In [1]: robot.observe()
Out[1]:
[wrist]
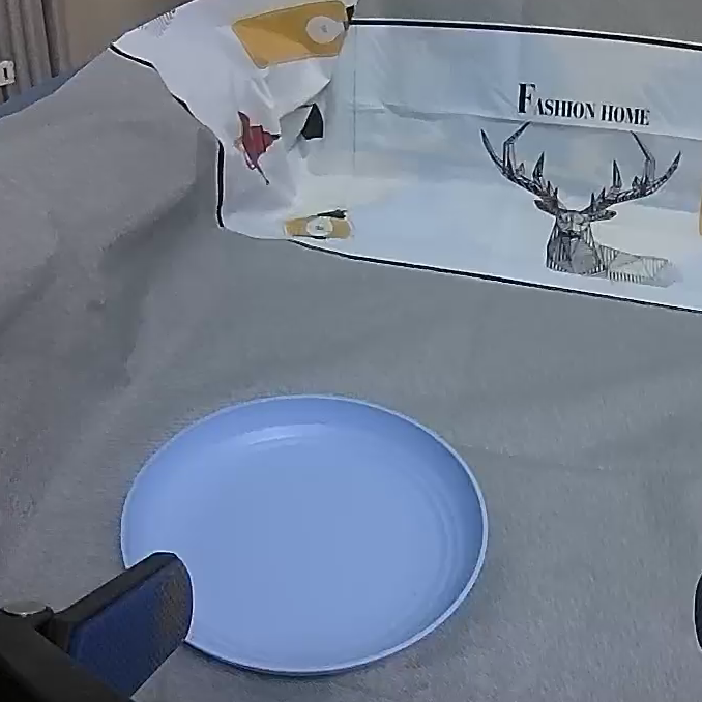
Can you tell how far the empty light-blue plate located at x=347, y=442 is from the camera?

Approx. 463mm

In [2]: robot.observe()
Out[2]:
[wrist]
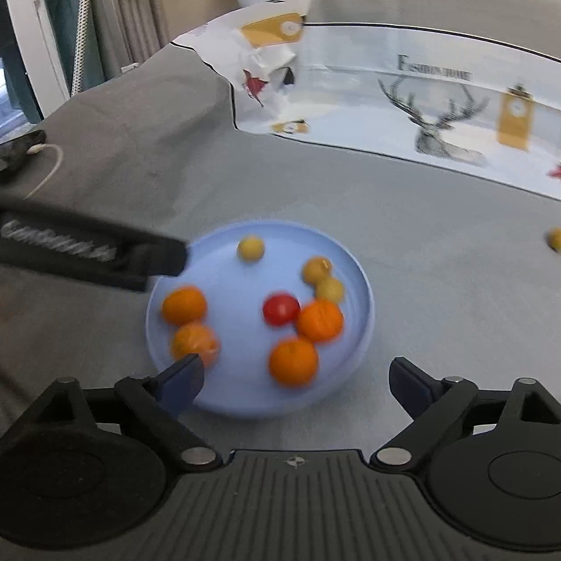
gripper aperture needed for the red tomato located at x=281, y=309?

Approx. 31mm

